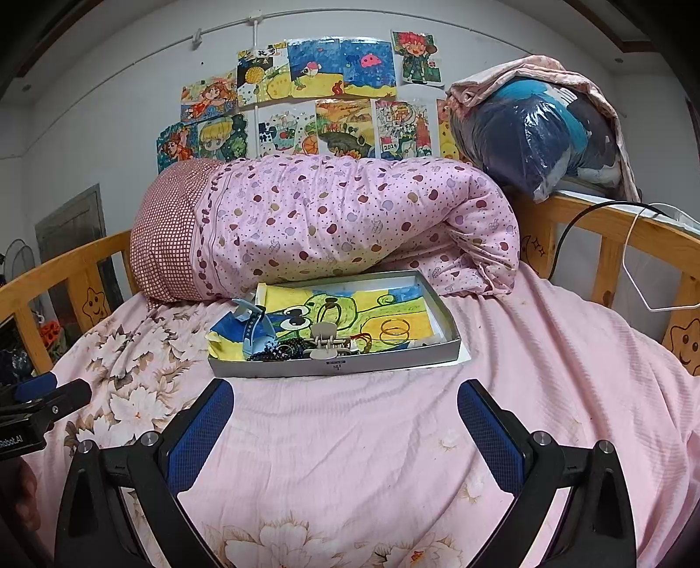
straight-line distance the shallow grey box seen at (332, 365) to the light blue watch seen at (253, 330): 12.4 cm.
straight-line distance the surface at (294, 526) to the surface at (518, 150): 66.1 cm.
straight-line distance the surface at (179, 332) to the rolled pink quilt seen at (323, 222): 35.3 cm.
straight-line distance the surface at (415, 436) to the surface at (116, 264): 168.1 cm.
